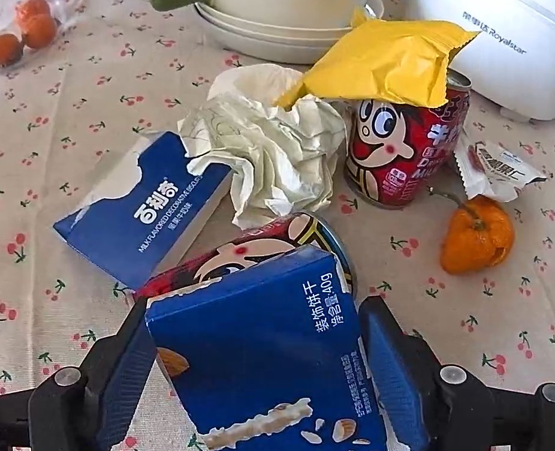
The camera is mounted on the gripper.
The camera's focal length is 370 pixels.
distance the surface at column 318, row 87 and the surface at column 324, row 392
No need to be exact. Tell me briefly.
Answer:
Straight line: 0.14 meters.
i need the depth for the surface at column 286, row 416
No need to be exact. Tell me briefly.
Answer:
Looks like 0.10 meters.
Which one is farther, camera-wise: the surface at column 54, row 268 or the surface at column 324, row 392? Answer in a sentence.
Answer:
I'd go with the surface at column 54, row 268.
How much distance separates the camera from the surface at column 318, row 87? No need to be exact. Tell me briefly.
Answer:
0.18 meters, roughly.
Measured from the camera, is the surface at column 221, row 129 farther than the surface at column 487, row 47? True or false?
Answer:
false
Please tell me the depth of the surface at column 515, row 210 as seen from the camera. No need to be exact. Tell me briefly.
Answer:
About 0.23 meters.
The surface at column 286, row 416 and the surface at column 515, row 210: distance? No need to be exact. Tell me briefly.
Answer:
~0.22 meters
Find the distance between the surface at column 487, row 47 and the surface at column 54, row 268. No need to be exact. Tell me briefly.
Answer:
0.36 meters or so.
